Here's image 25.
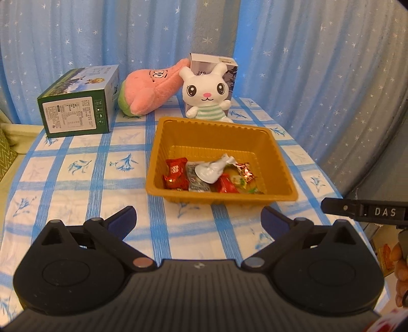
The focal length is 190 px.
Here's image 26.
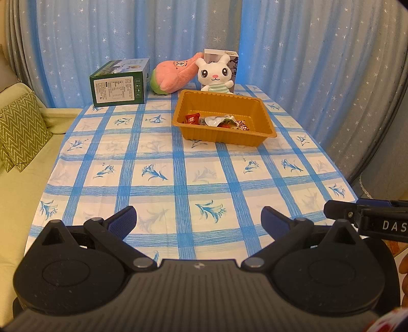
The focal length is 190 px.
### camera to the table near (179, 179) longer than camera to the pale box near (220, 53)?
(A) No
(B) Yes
A

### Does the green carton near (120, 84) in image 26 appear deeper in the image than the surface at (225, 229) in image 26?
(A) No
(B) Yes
B

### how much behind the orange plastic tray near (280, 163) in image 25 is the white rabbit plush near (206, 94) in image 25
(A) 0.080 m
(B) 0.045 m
A

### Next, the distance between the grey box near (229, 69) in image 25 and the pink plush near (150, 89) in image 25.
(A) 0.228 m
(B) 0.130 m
A

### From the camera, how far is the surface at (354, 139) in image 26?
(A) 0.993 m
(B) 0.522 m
A

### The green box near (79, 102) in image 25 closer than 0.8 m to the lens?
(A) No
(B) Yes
B

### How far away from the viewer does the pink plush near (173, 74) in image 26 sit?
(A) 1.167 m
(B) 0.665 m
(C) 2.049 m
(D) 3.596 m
B

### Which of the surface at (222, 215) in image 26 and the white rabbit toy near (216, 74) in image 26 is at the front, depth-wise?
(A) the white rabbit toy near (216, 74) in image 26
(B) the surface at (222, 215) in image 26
B

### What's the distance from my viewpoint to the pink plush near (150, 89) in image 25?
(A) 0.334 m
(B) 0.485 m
B

